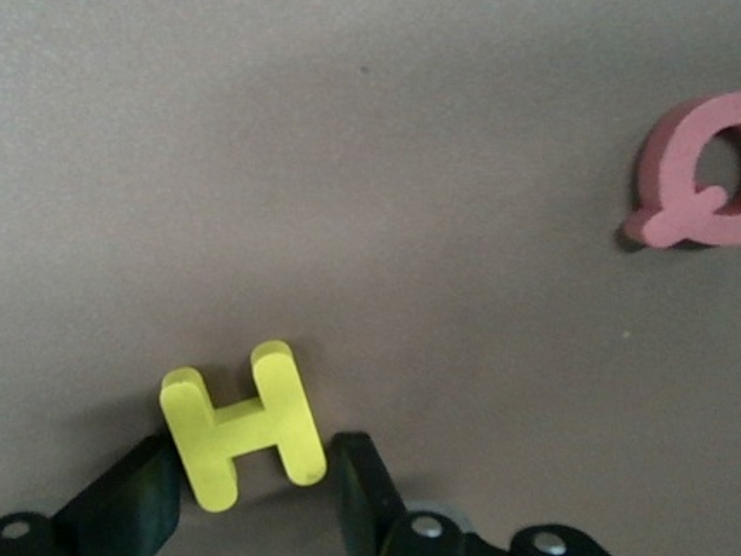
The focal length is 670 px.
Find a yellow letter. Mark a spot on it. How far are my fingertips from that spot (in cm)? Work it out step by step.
Where the fingertips would meet: pixel (255, 488), depth ≈ 16.4 cm
Yellow letter: pixel (276, 418), depth ≈ 14.0 cm
Forward = object depth - fingertip depth = 14.0 - 16.4 = -2.4 cm
Right of the fingertips ≈ 0.6 cm
Down from the fingertips ≈ -2.4 cm
Distance = √(forward² + right² + down²) = √((-2.4)² + 0.6² + (-2.4)²) = 3.4 cm
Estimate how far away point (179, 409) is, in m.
0.137
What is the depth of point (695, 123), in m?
0.135
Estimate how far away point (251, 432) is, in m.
0.140
